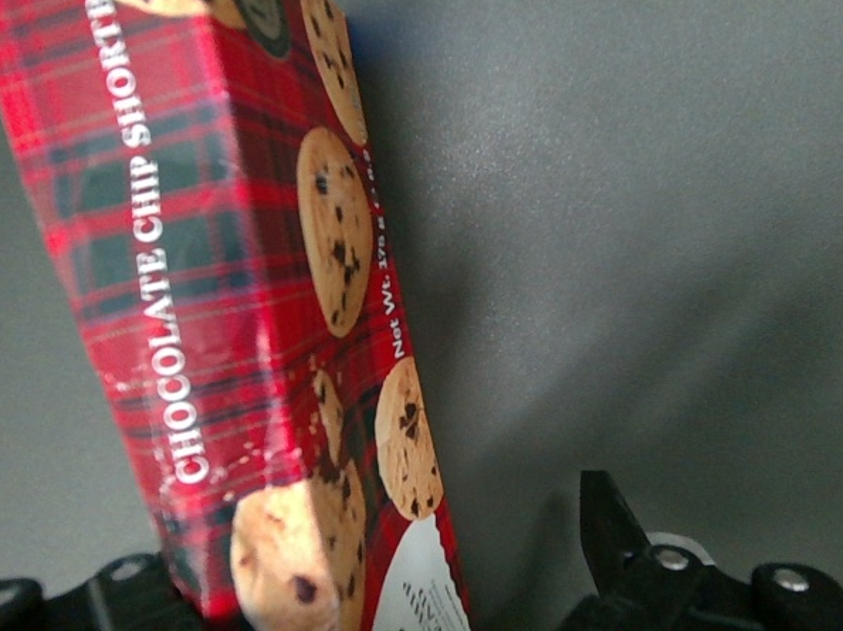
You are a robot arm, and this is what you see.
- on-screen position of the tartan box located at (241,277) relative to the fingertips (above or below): above
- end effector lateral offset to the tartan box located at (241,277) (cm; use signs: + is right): -2.3
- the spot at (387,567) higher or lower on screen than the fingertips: lower
